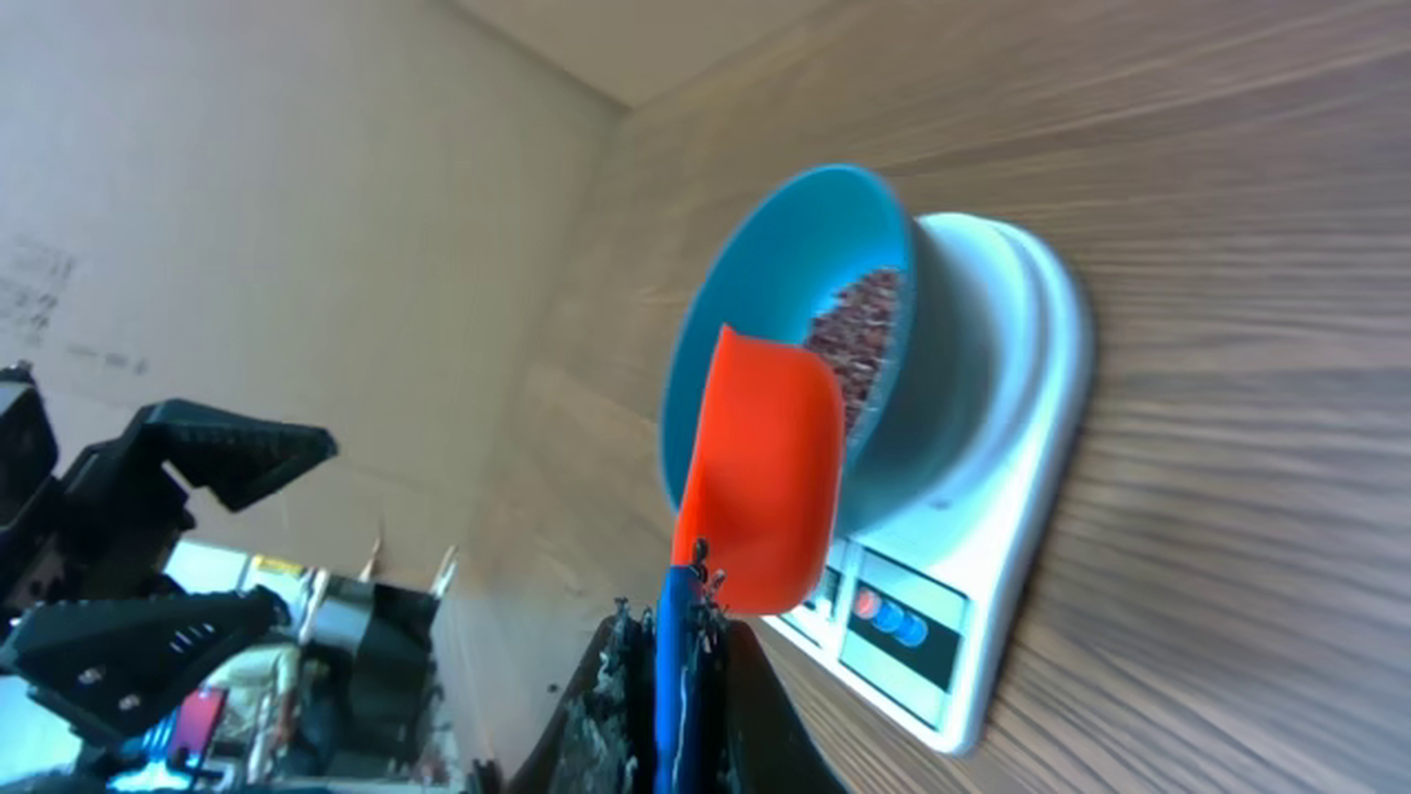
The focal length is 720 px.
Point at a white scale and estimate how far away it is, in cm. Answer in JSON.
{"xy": [905, 618], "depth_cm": 30.2}
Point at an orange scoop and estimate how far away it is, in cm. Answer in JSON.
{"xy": [766, 459], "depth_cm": 14.2}
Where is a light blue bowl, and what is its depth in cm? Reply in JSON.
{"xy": [830, 230], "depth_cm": 34.4}
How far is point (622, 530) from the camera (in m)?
0.60
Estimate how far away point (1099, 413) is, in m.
0.28
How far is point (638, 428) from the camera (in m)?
0.64
